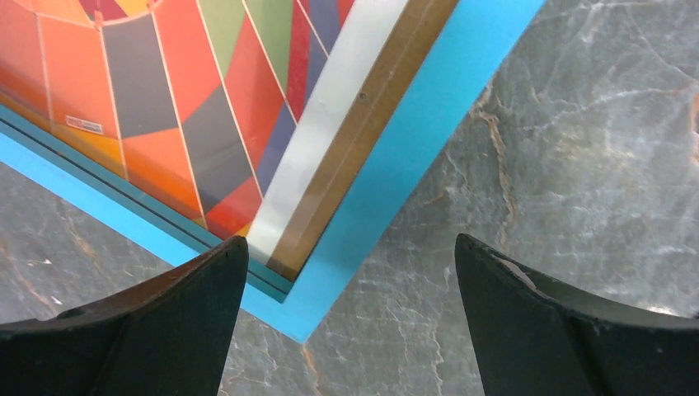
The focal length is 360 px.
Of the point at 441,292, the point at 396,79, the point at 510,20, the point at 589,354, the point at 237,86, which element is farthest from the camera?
the point at 441,292

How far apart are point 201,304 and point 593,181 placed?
0.465 feet

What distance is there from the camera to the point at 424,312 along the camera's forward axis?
0.186m

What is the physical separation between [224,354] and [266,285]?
0.059 m

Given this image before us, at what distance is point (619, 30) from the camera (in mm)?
110

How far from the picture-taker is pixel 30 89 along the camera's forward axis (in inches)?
7.36

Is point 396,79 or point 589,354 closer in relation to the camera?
point 589,354

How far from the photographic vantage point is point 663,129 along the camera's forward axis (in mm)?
118

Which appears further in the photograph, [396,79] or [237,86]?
[237,86]

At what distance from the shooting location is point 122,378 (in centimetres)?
6.9

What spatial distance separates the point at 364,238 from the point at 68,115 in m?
0.172

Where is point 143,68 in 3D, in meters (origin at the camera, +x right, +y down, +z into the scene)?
(-0.096, -0.059, 0.159)

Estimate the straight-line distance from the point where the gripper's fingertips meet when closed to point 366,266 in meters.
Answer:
0.039

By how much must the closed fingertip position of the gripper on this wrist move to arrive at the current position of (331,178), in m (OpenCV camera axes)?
(-0.008, -0.028, 0.008)

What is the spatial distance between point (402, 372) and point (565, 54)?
184 millimetres

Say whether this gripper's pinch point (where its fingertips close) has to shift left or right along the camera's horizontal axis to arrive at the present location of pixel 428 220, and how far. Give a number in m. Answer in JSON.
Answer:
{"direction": "right", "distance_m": 0.035}

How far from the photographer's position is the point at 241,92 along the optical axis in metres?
0.151

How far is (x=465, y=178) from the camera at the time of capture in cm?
14.6

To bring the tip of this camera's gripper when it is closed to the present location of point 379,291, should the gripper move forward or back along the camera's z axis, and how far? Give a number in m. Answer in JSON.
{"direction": "forward", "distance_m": 0.039}

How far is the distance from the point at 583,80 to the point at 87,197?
0.226 m

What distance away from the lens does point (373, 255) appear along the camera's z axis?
179mm

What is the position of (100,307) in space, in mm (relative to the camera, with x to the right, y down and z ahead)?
(-57, 24, 79)

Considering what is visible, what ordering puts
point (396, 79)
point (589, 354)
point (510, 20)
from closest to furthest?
point (589, 354) < point (510, 20) < point (396, 79)

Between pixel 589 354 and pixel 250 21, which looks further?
pixel 250 21

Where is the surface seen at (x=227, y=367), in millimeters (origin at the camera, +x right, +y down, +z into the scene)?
(-97, 128, 270)

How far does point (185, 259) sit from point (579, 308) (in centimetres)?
17.2

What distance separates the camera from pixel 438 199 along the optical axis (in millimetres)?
154
